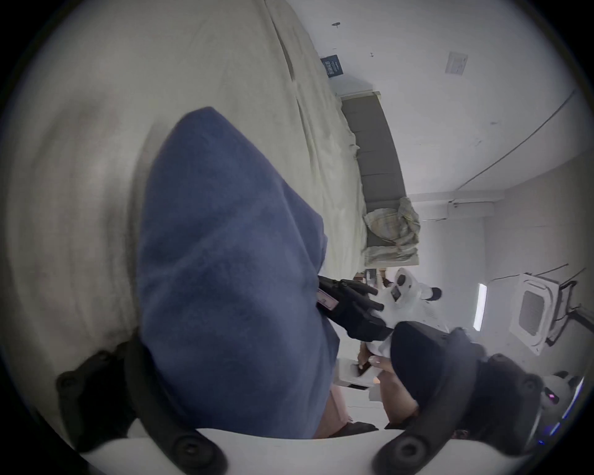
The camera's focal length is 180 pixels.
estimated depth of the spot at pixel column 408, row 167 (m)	2.43
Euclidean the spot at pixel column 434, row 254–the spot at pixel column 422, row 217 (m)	1.23
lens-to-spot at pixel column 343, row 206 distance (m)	0.52
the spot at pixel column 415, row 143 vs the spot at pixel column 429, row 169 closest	spot at pixel column 415, row 143
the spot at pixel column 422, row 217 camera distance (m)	4.63
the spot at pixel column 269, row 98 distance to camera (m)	0.14
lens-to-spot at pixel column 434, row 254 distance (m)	4.42
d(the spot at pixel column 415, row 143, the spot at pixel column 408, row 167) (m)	0.89
